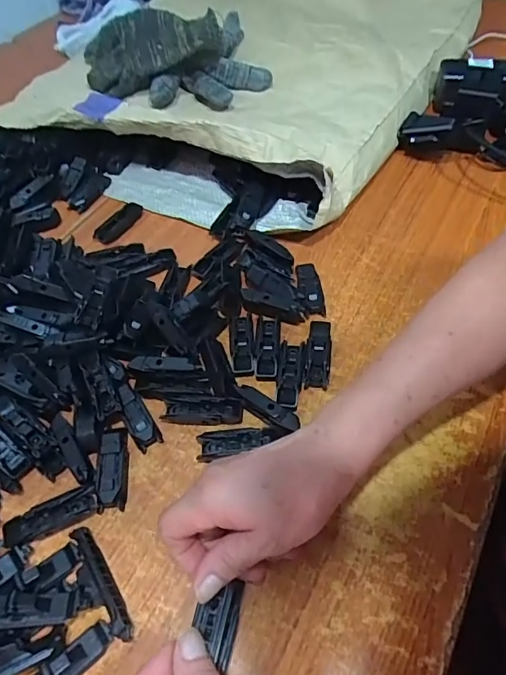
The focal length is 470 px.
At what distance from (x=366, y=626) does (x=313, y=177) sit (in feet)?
1.33

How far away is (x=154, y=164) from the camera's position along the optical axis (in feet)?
1.99

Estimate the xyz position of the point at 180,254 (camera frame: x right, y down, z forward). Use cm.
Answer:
(-8.2, -9.3, 52.7)

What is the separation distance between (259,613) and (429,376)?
0.629ft

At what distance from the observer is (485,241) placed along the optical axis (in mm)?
494

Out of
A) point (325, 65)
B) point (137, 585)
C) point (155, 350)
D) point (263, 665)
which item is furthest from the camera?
point (325, 65)

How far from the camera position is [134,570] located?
1.081 ft

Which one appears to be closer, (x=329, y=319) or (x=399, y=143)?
(x=329, y=319)

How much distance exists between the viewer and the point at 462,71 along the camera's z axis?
0.60m

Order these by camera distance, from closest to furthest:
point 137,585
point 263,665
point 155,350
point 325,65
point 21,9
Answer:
point 263,665 → point 137,585 → point 155,350 → point 325,65 → point 21,9

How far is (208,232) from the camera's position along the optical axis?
0.53 meters

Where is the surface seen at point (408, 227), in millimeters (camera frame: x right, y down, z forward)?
(170, -121, 512)

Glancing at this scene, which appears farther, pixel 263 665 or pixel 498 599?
pixel 498 599

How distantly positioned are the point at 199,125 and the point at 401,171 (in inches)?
9.71

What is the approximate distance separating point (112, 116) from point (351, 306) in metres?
0.35

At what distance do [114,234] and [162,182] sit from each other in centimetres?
10.2

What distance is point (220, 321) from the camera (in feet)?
1.46

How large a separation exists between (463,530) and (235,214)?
1.213ft

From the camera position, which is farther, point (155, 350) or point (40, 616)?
point (155, 350)

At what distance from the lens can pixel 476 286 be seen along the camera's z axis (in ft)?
0.99

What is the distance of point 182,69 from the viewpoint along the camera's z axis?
59.5 cm

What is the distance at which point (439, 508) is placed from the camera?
0.34 metres

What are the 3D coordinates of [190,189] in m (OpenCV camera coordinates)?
(-0.077, -0.183, 0.579)
